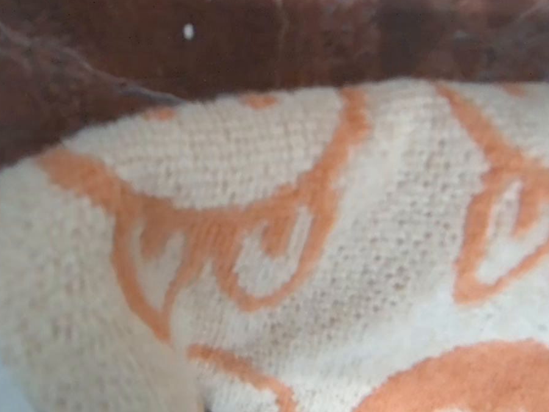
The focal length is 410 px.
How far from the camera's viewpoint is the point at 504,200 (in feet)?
0.27

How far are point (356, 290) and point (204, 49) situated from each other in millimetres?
49

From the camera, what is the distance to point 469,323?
0.309 ft

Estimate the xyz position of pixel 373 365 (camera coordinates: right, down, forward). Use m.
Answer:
(0.019, 0.031, 0.093)

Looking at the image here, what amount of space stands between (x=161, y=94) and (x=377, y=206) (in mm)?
41

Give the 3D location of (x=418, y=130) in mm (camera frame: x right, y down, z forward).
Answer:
(22, -11, 75)

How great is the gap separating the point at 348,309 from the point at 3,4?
0.253 ft

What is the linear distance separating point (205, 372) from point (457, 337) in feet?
0.17

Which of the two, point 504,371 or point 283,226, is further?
point 504,371

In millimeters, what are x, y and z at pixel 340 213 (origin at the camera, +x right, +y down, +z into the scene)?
(10, 1, 74)

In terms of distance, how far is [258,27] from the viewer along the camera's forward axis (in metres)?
0.07

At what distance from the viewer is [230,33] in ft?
0.23

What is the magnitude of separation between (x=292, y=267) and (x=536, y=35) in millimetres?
62

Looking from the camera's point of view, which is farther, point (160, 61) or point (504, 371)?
point (504, 371)

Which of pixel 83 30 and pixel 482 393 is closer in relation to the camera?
pixel 83 30

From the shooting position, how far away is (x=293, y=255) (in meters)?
0.07

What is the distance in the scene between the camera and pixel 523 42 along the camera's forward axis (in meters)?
0.09

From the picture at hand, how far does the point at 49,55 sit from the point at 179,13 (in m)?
0.02

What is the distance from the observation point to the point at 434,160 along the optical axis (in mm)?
77

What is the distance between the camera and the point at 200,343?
0.07 meters

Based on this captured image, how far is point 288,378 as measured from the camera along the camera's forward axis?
8.7 centimetres
